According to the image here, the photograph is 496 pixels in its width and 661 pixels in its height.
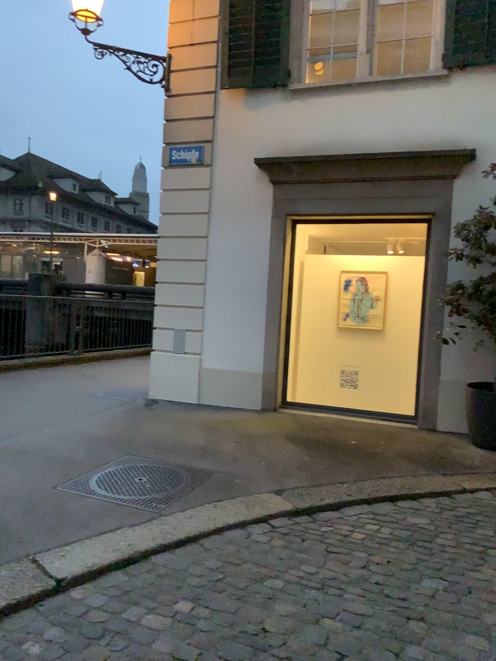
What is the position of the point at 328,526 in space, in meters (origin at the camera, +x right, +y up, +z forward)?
(0.48, -1.19, 3.21)

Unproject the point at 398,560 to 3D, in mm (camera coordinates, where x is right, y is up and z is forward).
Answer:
(777, -1222, 2822)

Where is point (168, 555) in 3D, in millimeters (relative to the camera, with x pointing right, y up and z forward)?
(-407, -1193, 2816)

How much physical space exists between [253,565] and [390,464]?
6.42ft

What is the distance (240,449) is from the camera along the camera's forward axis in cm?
459

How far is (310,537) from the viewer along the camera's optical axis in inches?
121

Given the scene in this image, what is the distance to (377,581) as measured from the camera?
2.61 m

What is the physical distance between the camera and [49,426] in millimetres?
4863

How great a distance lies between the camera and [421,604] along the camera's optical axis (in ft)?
7.92

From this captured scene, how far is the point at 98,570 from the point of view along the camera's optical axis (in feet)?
8.66

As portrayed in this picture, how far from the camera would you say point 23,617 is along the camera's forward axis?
2312mm

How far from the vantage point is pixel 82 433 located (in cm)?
472

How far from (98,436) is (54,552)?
6.41 feet

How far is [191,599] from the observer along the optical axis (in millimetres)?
2438

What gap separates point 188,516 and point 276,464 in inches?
44.8
